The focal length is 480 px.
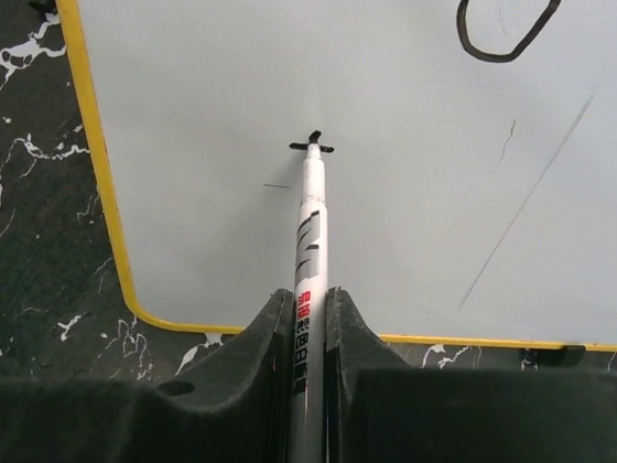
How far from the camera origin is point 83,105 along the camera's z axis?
0.17 metres

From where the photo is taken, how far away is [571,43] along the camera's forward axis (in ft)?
0.50

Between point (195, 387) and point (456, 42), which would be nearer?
point (195, 387)

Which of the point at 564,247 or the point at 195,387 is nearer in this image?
the point at 195,387

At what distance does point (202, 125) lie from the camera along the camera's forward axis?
6.98 inches

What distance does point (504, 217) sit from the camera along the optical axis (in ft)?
0.69

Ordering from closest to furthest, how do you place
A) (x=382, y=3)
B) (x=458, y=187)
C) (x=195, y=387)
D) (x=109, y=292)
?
(x=195, y=387), (x=382, y=3), (x=458, y=187), (x=109, y=292)

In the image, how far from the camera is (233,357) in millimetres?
93

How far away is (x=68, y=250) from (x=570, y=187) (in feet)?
0.87

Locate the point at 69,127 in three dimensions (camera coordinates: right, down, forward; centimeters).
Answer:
(-14.1, -6.1, 29.1)

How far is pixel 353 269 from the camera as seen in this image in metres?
0.23

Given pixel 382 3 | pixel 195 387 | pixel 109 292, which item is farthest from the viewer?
pixel 109 292

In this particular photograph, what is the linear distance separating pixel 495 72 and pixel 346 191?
0.237 ft

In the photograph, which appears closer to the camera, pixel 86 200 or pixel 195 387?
pixel 195 387

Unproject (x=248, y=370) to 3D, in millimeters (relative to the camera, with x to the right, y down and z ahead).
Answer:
(-11, 25, 85)

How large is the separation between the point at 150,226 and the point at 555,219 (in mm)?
181

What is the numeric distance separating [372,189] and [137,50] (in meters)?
0.10

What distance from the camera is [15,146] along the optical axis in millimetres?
285

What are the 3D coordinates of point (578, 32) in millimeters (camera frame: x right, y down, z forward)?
(88, -65, 151)

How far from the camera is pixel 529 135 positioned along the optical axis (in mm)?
179

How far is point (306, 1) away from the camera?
5.77 inches

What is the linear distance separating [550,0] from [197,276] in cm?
18.3

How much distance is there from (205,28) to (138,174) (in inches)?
2.64
